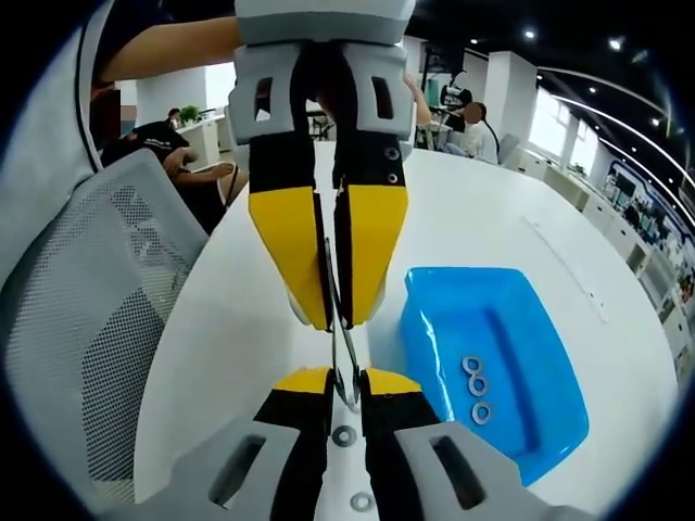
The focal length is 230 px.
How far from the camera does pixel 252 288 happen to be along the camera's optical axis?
0.209 m

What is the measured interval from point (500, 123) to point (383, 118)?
14.301 ft

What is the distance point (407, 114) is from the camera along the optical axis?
7.4cm

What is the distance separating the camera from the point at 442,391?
0.105 meters

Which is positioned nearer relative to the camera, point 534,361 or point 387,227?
point 387,227

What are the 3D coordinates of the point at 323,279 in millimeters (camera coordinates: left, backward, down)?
(8, -72, 4)

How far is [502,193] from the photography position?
48.4cm

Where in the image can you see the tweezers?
(345, 364)

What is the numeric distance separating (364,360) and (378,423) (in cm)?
10.5

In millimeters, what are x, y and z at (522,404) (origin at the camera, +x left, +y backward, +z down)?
(-146, -124, 117)

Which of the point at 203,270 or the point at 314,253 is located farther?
the point at 203,270

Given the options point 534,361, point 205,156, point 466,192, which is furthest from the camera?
point 205,156

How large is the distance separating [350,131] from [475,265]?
249 millimetres

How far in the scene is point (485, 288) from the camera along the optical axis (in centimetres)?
18.3

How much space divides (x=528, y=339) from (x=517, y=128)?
458.8cm

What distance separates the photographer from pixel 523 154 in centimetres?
243.2

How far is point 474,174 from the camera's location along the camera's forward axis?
0.572 metres

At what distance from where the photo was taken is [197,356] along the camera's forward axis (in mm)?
148
